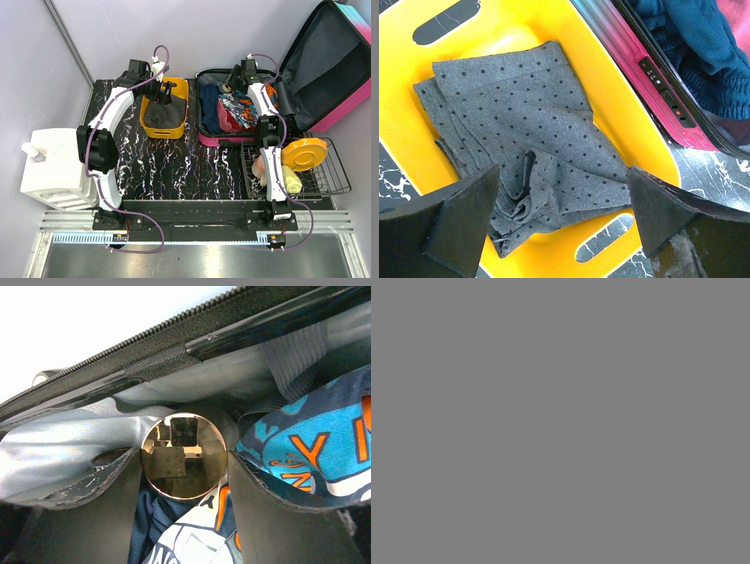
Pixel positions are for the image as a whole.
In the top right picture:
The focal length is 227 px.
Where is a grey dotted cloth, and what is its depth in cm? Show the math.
Pixel: (530, 133)
Opposite edges: (480, 56), (570, 224)
Size in the image = √((570 − 480)² + (224 − 56)²) = 191 px
True size ≈ 23.4 cm
Distance = focal length × true size ÷ size in the image = 227 × 23.4 ÷ 191 = 27.8 cm
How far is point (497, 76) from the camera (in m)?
0.260
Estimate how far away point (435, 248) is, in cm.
7.6
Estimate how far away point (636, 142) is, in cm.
26.8
